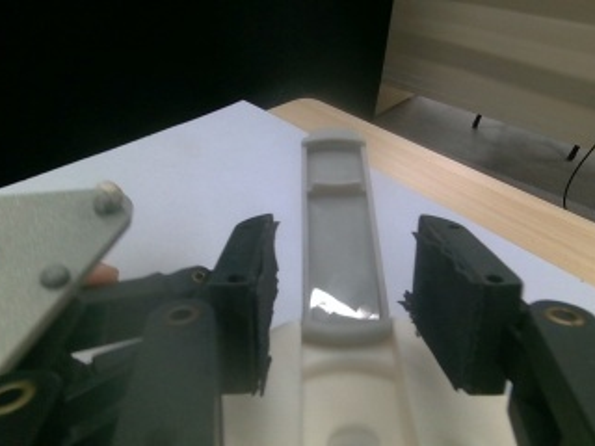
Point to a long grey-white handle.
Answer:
[339, 242]

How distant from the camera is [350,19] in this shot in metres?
1.068

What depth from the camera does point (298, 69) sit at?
3.280 feet

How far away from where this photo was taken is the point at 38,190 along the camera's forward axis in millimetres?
366

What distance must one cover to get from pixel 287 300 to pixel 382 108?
186.4 cm

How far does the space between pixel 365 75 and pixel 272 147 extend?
0.951m

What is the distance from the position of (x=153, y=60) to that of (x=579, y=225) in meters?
0.683

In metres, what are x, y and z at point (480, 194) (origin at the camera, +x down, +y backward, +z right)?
(-0.027, -0.374, 0.172)

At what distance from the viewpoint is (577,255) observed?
0.309 m

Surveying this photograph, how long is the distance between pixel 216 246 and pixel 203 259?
1.5 centimetres

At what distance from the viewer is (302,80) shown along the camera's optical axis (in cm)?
103.0

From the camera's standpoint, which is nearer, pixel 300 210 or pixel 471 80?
pixel 300 210

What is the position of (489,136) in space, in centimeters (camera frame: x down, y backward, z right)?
(-38.8, -177.8, 86.4)

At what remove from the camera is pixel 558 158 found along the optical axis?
1.615m

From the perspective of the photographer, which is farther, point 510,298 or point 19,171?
point 19,171

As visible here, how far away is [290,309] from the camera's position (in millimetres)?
254

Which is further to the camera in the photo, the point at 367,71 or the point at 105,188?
the point at 367,71

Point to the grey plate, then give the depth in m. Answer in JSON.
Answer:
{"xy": [0, 279], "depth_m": 0.062}

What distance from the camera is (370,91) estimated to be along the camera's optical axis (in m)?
1.315
